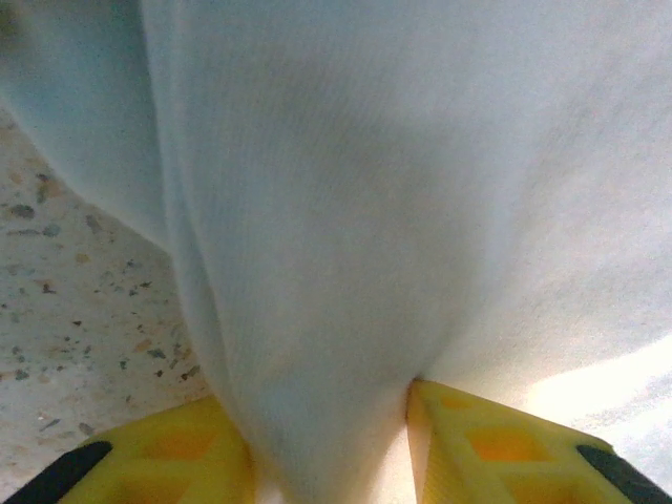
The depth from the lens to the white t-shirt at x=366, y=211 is 0.07 metres.
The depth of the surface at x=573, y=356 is 0.10 metres.
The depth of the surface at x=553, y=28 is 0.07 metres.
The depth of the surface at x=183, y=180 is 0.06 metres.
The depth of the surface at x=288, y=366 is 0.07 metres.
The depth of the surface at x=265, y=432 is 0.08 metres.
